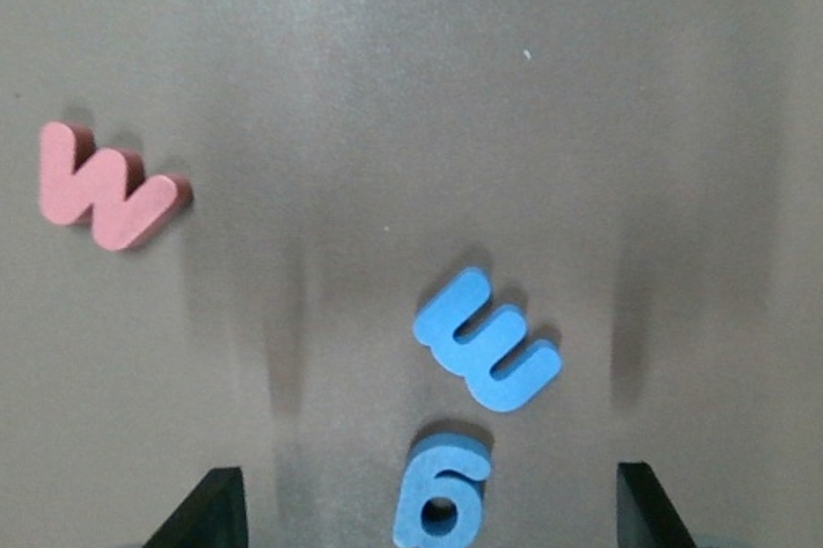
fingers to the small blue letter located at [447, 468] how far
0.010 metres

